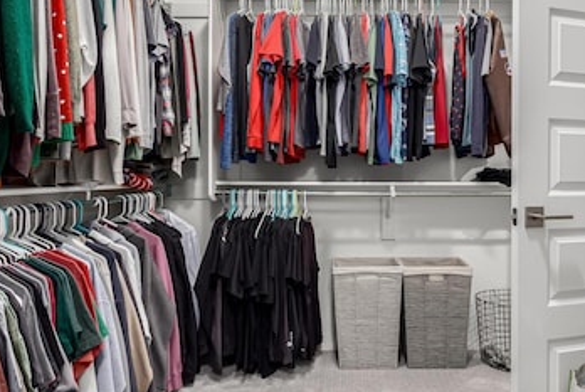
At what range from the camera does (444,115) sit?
278 centimetres

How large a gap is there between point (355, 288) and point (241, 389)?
0.72 metres

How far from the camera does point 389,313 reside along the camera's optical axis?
2879mm

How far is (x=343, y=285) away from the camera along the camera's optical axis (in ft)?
9.57

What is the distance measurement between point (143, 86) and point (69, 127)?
2.25 feet

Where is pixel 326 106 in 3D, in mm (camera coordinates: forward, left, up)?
(2823, -182, 464)

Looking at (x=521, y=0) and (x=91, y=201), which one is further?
(x=91, y=201)

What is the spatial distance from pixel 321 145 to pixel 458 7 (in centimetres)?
116

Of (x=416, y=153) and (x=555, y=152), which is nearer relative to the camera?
(x=555, y=152)

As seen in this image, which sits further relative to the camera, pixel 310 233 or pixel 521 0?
pixel 310 233

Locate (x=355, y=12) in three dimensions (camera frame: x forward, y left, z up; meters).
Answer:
(3.03, -0.36, 1.04)

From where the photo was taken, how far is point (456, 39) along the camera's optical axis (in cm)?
283

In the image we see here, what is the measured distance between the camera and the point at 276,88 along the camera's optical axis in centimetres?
279

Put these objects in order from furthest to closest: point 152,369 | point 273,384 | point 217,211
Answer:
1. point 217,211
2. point 273,384
3. point 152,369

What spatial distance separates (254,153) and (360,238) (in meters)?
0.81

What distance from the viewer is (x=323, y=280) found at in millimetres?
3241

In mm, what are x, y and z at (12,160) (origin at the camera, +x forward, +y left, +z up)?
(1485, 712, 96)

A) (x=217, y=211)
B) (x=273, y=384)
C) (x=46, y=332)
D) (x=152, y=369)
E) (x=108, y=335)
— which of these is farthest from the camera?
(x=217, y=211)

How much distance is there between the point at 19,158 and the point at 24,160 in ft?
0.04

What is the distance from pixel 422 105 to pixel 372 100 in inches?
10.3

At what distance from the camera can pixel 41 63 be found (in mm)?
1475

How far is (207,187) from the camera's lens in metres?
3.19

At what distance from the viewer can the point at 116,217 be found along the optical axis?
100 inches
